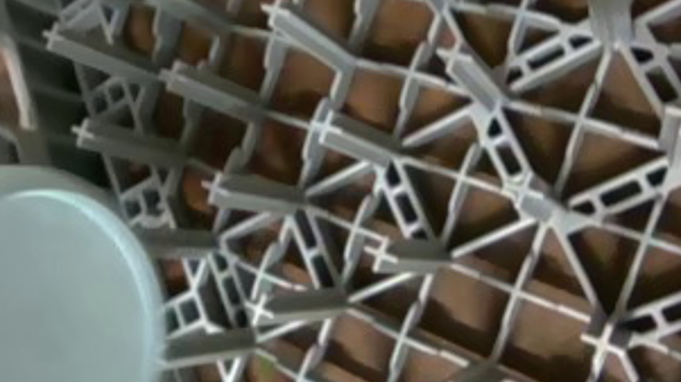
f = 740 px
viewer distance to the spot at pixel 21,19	404mm
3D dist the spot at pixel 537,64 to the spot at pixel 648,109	48mm
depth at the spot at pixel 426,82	343mm
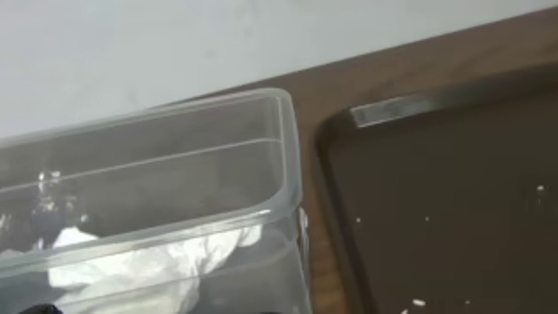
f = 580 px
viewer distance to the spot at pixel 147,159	383mm
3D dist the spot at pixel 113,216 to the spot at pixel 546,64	389mm
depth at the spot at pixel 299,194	266mm
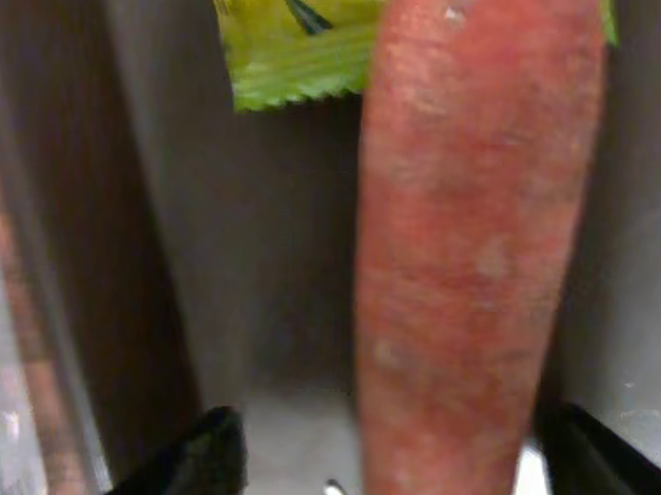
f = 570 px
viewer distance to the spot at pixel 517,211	60mm
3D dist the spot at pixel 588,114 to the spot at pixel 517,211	14mm
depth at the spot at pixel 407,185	62mm
